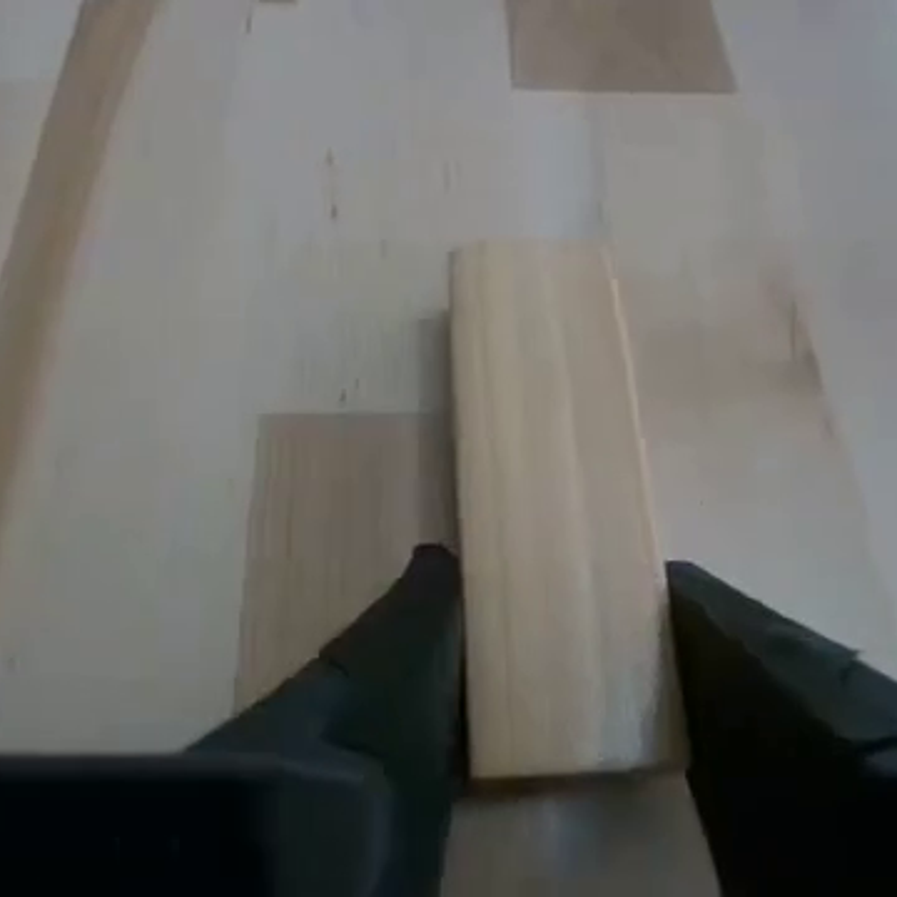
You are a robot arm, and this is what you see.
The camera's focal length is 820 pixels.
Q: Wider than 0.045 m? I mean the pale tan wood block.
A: no
